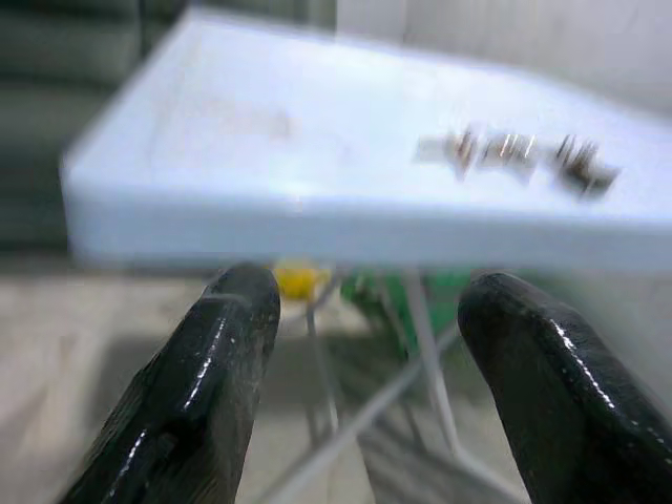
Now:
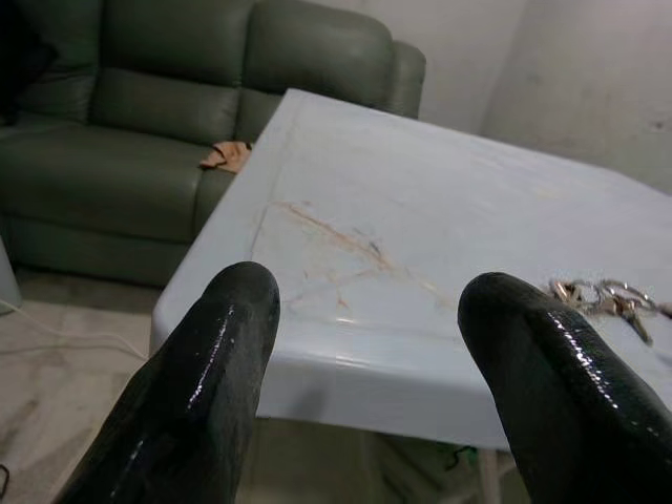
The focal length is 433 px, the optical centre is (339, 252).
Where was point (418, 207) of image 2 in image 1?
[324, 97]
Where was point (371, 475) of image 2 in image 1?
[332, 383]
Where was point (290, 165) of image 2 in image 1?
[189, 70]
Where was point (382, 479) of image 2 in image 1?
[343, 385]
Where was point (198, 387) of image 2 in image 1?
on the gripper
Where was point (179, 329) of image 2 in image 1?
on the gripper
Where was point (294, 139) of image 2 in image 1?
[194, 49]
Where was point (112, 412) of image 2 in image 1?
on the gripper
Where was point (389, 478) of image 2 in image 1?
[349, 383]
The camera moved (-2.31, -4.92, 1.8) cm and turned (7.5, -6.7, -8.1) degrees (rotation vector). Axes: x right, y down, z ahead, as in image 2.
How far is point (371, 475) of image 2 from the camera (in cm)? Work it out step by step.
In image 1: (332, 383)
Lens distortion: small
With the camera's turn undone = (332, 383) rotated by (-7.5, 6.7, 8.1) degrees = (360, 449)
Disparity in y = 449 - 475 = -26 px
Pixels from centre = 449 - 252 = 197 px
Depth = (focal length * move down - pixels from centre * move ahead) / disparity = (433 * (-4.92) - 197 * 1.8) / (-26) = (-2130.36 - 354.6) / (-26) = -2484.96 / (-26) = 95.6 cm
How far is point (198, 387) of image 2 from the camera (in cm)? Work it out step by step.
In image 1: it moves with the camera, so can't triangulate
Depth by eye ≈ 6.0 cm
